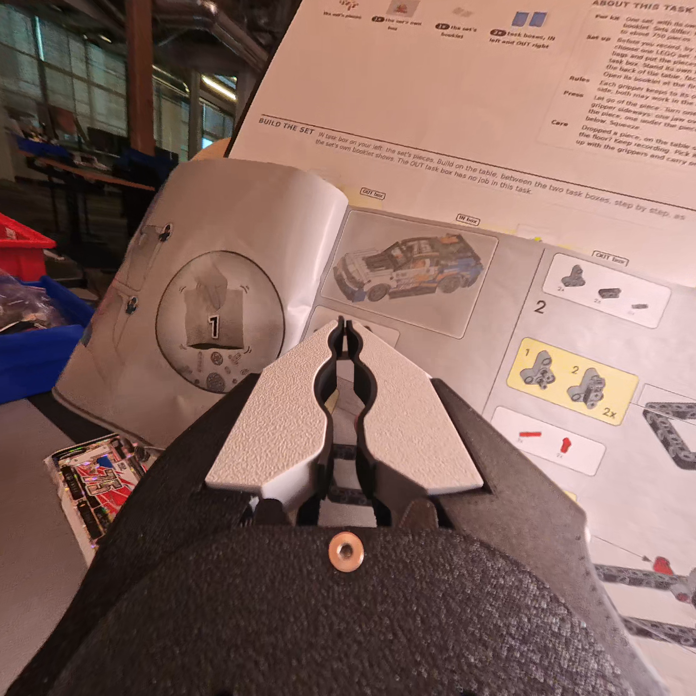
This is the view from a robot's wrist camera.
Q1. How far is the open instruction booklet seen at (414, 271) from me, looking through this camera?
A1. approximately 16.1 cm

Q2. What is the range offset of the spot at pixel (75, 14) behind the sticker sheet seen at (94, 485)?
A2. approximately 383.2 cm

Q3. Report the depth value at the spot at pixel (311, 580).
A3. approximately 4.6 cm

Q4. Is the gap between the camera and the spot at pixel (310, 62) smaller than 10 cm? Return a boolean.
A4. false

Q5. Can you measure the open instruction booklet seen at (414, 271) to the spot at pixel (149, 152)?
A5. approximately 488.1 cm

